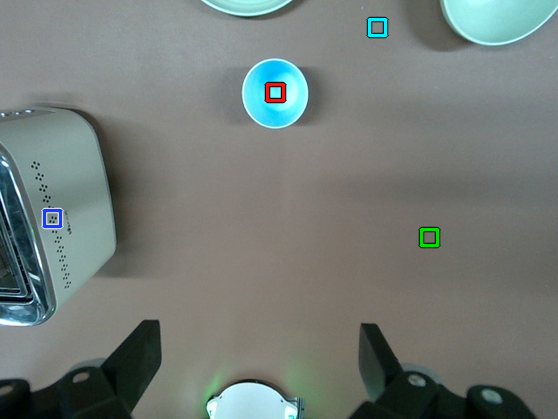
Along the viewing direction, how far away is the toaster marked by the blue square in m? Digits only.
0.397

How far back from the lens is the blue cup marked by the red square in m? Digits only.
0.466

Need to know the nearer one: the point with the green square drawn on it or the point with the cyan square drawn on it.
point with the cyan square drawn on it

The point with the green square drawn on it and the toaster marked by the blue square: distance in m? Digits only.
0.529

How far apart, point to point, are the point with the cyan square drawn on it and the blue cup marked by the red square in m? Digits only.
0.153

